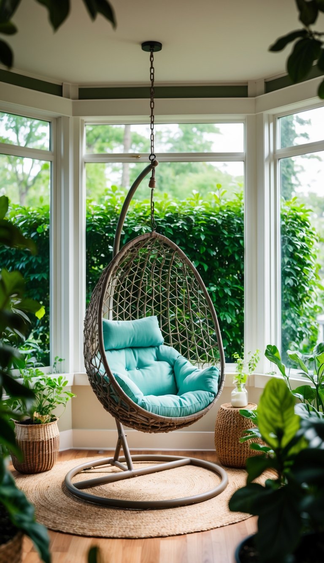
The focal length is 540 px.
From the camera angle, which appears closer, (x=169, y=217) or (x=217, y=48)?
(x=217, y=48)

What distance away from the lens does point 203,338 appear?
3.63 m

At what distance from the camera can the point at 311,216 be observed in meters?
3.91

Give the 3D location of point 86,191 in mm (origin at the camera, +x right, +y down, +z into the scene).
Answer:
(-600, -708, 4293)

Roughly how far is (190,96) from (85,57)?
911 millimetres

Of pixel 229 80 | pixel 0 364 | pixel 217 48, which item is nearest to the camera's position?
pixel 0 364

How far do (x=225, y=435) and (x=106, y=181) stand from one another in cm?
212

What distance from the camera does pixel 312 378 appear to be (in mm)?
3268

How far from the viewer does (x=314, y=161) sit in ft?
12.7

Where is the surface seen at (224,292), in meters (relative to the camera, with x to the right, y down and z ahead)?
(0.49, 0.09, 4.21)

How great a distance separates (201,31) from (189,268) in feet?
4.97

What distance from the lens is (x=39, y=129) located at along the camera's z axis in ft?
13.5

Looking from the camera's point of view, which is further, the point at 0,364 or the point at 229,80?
the point at 229,80

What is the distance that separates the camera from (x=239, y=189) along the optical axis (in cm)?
424

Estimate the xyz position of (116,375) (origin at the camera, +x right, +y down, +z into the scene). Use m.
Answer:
(-0.25, 0.51, 2.95)

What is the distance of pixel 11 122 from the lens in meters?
3.95

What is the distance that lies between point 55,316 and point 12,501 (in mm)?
3054

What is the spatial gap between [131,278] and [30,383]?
103 cm

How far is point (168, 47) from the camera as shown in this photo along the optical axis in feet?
11.3

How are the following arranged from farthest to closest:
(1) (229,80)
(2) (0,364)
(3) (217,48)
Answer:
(1) (229,80) → (3) (217,48) → (2) (0,364)

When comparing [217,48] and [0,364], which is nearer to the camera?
[0,364]

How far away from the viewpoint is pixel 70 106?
4.15 m

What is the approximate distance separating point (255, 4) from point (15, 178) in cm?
206
